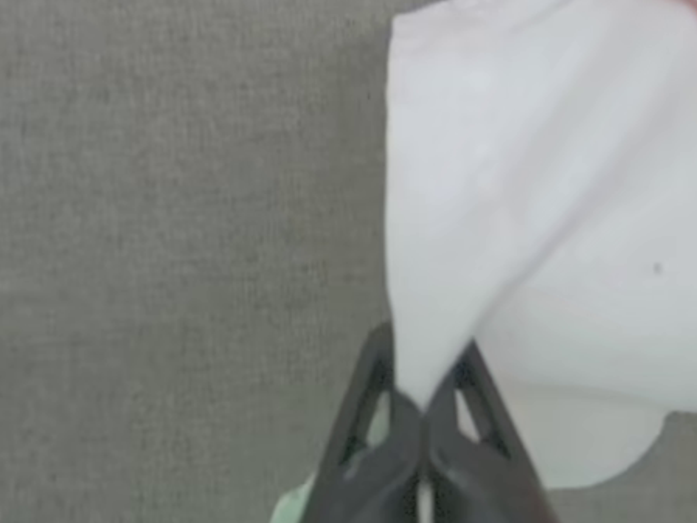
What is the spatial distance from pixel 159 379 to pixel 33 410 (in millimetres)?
34

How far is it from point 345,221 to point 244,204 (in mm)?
28

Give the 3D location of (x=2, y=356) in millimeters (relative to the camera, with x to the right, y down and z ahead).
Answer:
(-92, 25, 214)

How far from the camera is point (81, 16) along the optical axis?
230 millimetres

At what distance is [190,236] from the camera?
8.46 inches

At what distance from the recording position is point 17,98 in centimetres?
22.6

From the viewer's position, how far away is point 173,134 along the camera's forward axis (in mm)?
220

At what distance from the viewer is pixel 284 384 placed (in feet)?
0.686

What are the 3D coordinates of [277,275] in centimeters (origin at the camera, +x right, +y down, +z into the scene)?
(-1.9, 0.4, 21.2)

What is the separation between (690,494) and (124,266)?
0.167m

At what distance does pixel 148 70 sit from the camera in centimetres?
22.4

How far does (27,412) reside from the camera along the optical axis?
0.212m

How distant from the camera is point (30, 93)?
22.6 centimetres

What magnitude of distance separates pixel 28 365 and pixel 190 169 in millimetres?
67

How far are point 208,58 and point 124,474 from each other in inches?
4.62

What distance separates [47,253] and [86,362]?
3.2 centimetres

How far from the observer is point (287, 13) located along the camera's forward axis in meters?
0.225

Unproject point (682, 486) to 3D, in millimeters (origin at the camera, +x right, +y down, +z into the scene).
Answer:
(92, 62, 204)
